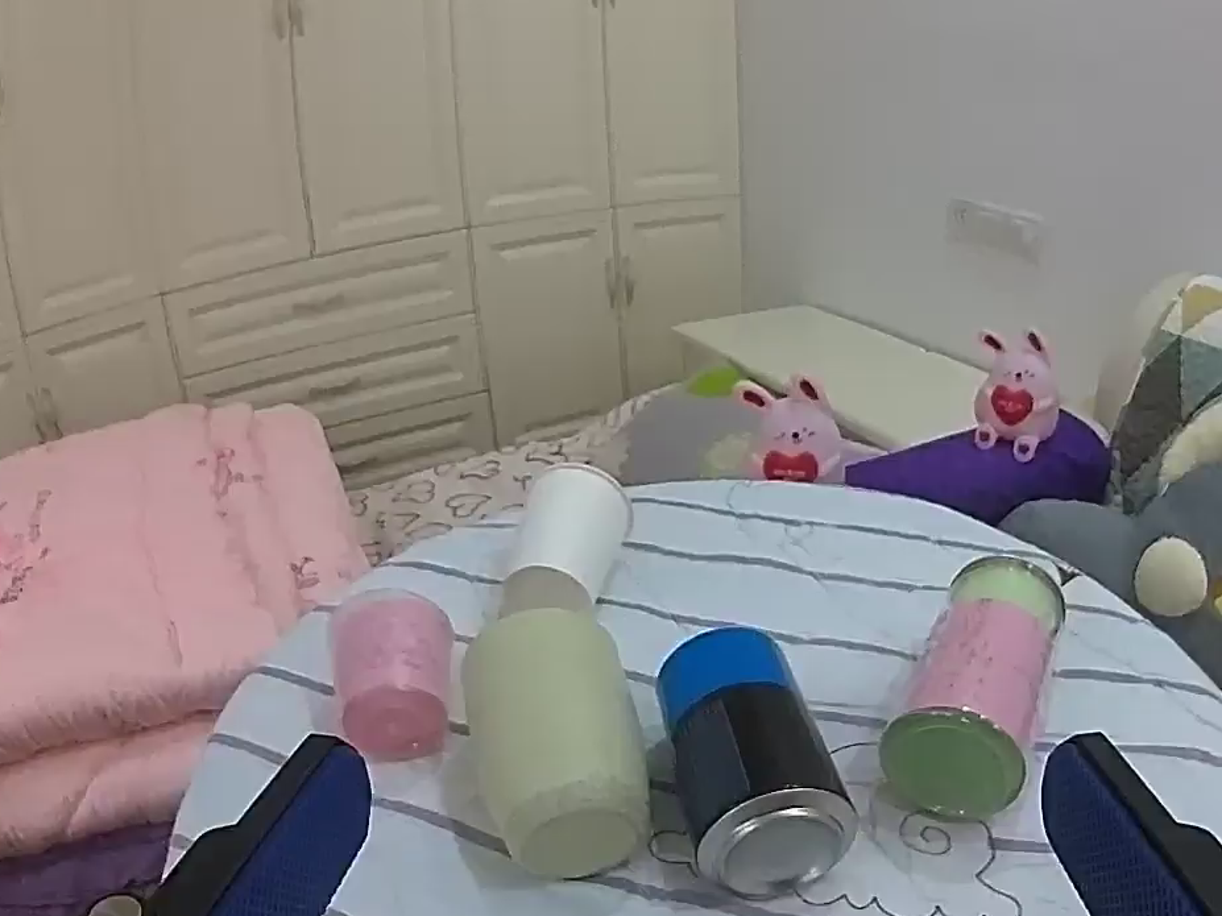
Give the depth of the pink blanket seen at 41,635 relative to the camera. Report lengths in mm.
705 mm
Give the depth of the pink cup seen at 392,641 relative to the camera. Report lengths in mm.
378 mm
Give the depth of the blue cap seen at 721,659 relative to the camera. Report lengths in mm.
355 mm
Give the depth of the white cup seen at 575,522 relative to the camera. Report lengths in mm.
477 mm
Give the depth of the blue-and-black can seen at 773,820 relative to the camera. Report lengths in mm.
282 mm
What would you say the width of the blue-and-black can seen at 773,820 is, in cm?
6.2 cm
